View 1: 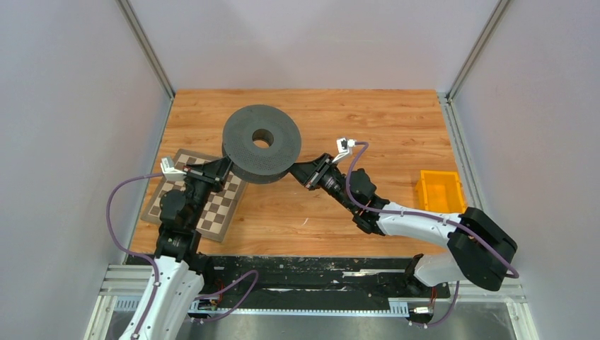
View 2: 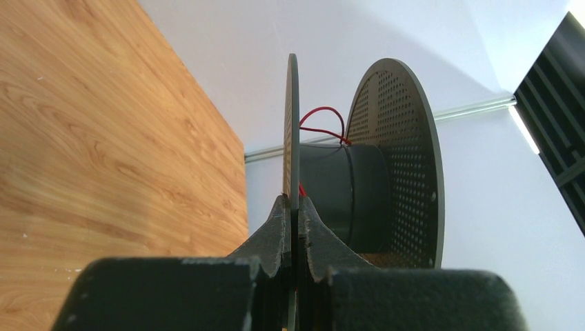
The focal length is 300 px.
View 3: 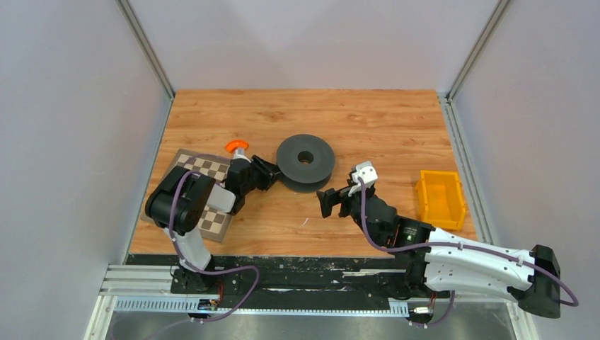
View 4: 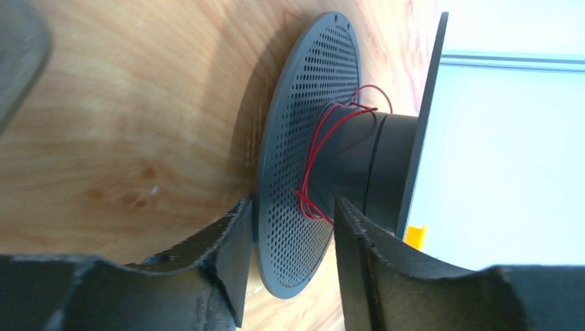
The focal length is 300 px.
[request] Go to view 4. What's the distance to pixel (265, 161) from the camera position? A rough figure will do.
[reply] 153 mm.
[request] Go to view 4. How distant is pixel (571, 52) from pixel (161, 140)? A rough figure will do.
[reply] 888 mm.
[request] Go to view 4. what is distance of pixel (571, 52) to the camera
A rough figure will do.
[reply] 655 mm.
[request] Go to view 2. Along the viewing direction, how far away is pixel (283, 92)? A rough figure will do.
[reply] 851 mm.
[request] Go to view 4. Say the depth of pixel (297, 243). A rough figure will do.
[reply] 209 mm.
